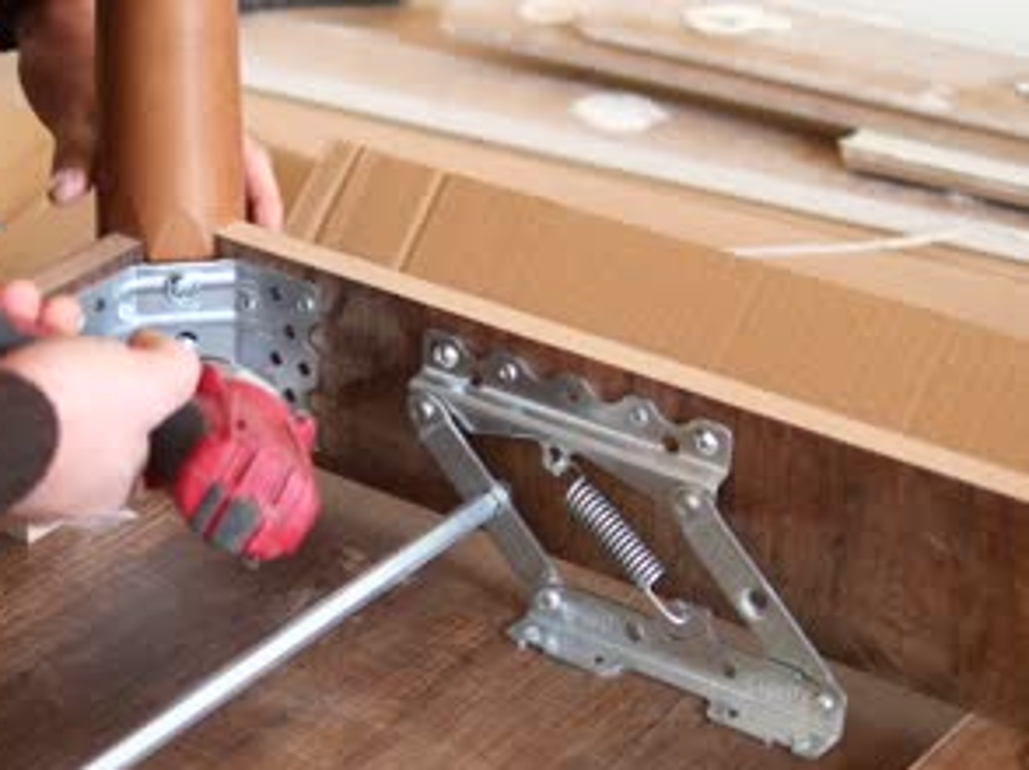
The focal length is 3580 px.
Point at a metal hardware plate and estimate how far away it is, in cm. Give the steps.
Position in the image: (687, 502)
Opposite edges: (428, 334), (831, 747)
Apparent size = √((831 − 428)² + (747 − 334)²) = 577 px
Actual size ≈ 21.3 cm
Distance = focal length × actual size ÷ apparent size = 3580 × 21.3 ÷ 577 = 132.2 cm
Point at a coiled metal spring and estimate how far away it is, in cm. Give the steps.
Position in the image: (614, 533)
Opposite edges: (572, 484), (656, 582)
Apparent size = √((656 − 572)² + (582 − 484)²) = 129 px
Actual size ≈ 4.8 cm
Distance = focal length × actual size ÷ apparent size = 3580 × 4.8 ÷ 129 = 133.2 cm
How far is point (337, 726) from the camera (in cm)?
133.2
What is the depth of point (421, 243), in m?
1.596
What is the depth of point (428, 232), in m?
1.595
